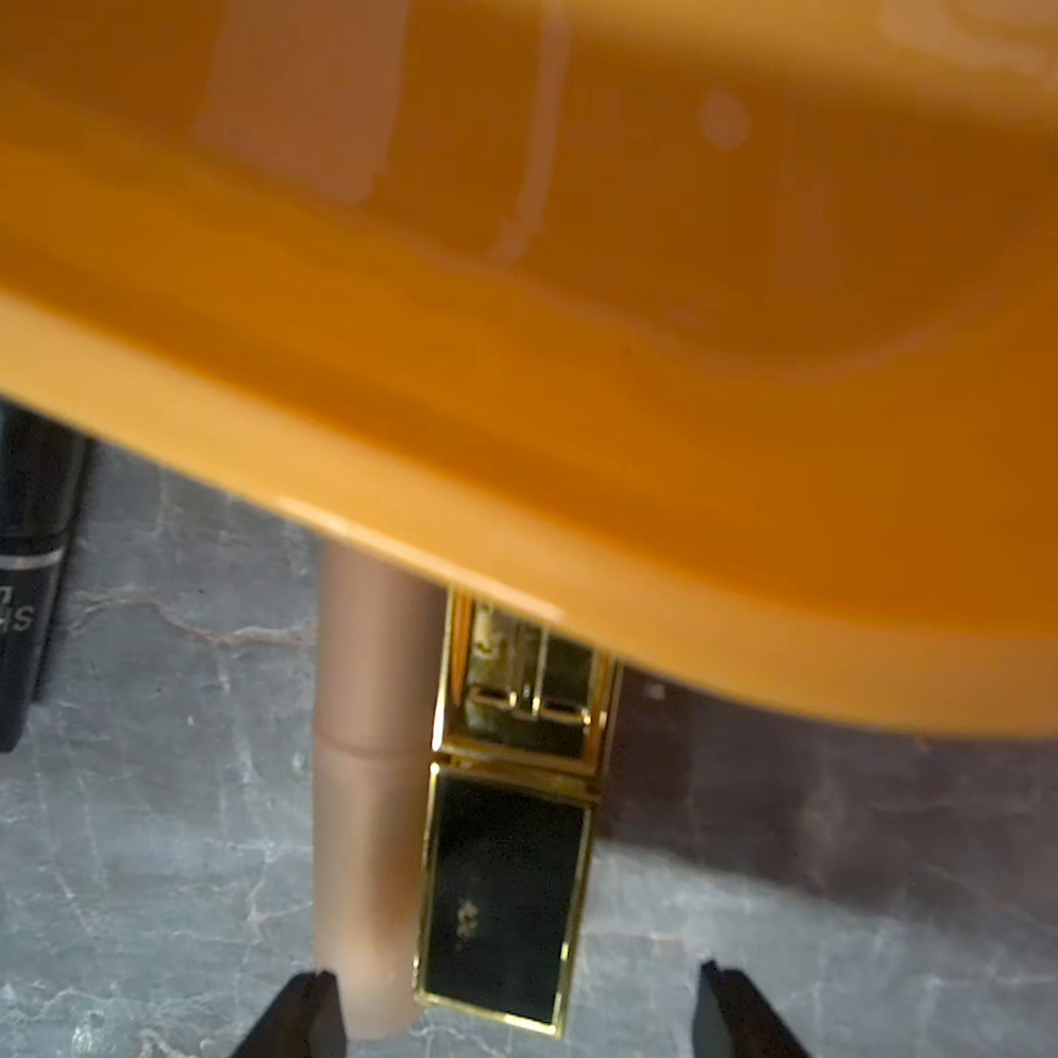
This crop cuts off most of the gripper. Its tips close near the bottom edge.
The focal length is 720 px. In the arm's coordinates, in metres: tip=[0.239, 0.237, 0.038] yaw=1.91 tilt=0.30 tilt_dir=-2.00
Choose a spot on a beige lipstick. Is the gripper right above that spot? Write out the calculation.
Beige lipstick: at (371, 782)
Going straight down, the gripper lands at: (524, 980)
Gap right in the image ~ -0.023 m
Gap up in the image ~ 0.025 m
Image right, in the arm's axes = (cos(yaw), sin(yaw)) = (cos(1.91), sin(1.91)) = (-0.333, 0.943)
Image up, in the arm's axes = (-sin(yaw), cos(yaw)) = (-0.943, -0.333)
Move = gap right * image right + gap up * image up = -0.023 * (-0.333, 0.943) + 0.025 * (-0.943, -0.333) = (-0.016, -0.030) m
Target = tip + move = (0.239, 0.237) + (-0.016, -0.030) = (0.223, 0.207) m
Length of the move = sqrt((-0.016)**2 + (-0.030)**2) = 0.034 m
Lined up (within 0.02 m)? 0.034 >= 0.02, so no
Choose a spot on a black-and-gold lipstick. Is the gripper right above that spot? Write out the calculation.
Black-and-gold lipstick: at (504, 891)
Going straight down, the gripper lands at: (524, 980)
Gap right in the image ~ -0.003 m
Gap up in the image ~ 0.014 m
Image right, in the arm's axes = (cos(yaw), sin(yaw)) = (cos(1.91), sin(1.91)) = (-0.333, 0.943)
Image up, in the arm's axes = (-sin(yaw), cos(yaw)) = (-0.943, -0.333)
Move = gap right * image right + gap up * image up = -0.003 * (-0.333, 0.943) + 0.014 * (-0.943, -0.333) = (-0.012, -0.007) m
Target = tip + move = (0.239, 0.237) + (-0.012, -0.007) = (0.227, 0.230) m
Length of the move = sqrt((-0.012)**2 + (-0.007)**2) = 0.014 m
Lined up (within 0.02 m)? 0.014 < 0.02, so yes
